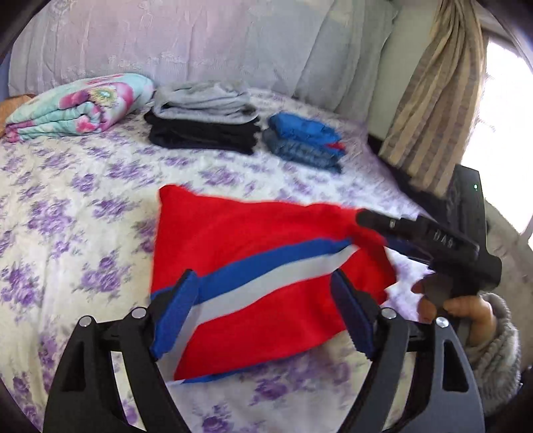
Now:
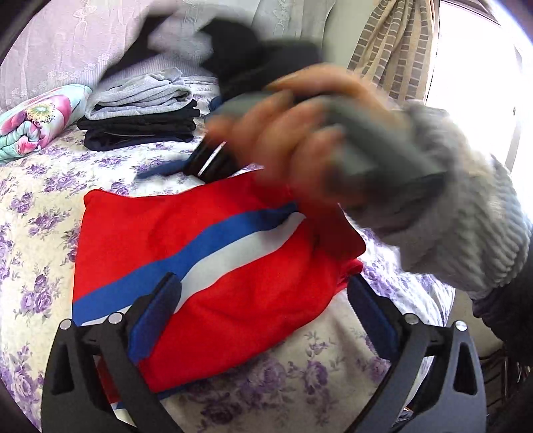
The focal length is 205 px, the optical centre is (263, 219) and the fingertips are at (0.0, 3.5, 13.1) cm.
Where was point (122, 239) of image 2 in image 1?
[198, 239]
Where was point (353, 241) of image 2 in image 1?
[387, 272]
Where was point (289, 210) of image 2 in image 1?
[348, 240]
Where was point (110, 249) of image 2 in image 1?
[186, 246]
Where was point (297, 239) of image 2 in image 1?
[350, 268]
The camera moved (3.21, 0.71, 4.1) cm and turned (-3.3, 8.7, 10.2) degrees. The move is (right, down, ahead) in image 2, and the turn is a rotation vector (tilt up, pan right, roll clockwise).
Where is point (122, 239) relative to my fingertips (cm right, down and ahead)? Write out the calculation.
In image 1: (198, 239)
Lens distortion: too large to triangulate
Estimated depth ≈ 12.7 cm
Right of the camera ≈ -10.7 cm
Down from the camera ≈ 1.6 cm
Offset = (right, down, depth) - fingertips = (-10.7, 1.6, 12.7) - (0.0, 3.5, 13.1) = (-10.7, -1.9, -0.4) cm
Between the fingers? no
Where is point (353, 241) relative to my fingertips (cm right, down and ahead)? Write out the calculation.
In image 1: (387, 272)
Lens distortion: too large to triangulate
Estimated depth ≈ 14.6 cm
Right of the camera ≈ 6.9 cm
Down from the camera ≈ 1.8 cm
Offset = (right, down, depth) - fingertips = (6.9, 1.8, 14.6) - (0.0, 3.5, 13.1) = (6.9, -1.7, 1.5) cm
Between the fingers? no
